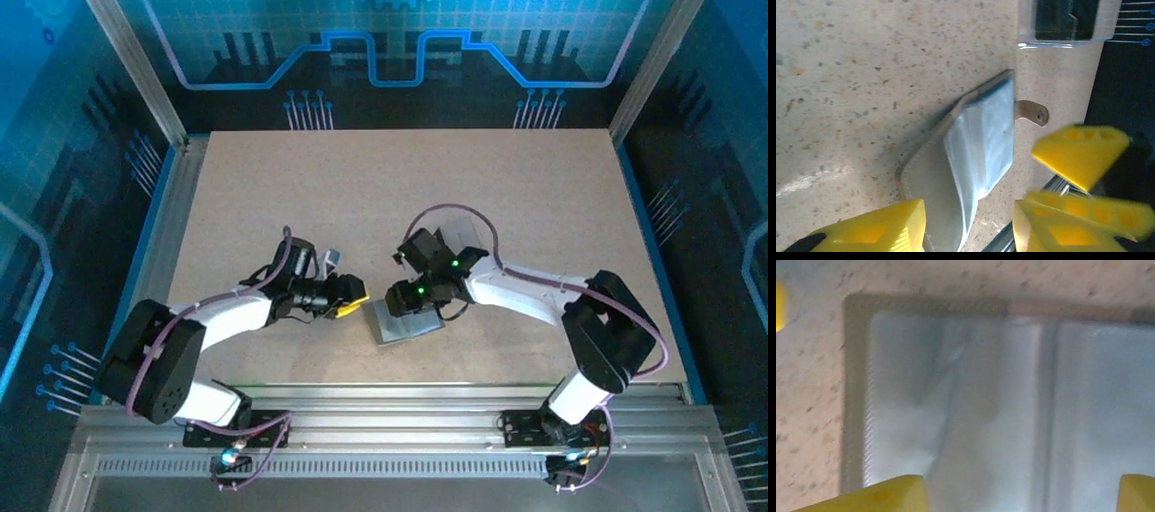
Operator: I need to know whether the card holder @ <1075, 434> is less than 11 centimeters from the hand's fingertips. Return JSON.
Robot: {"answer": true}
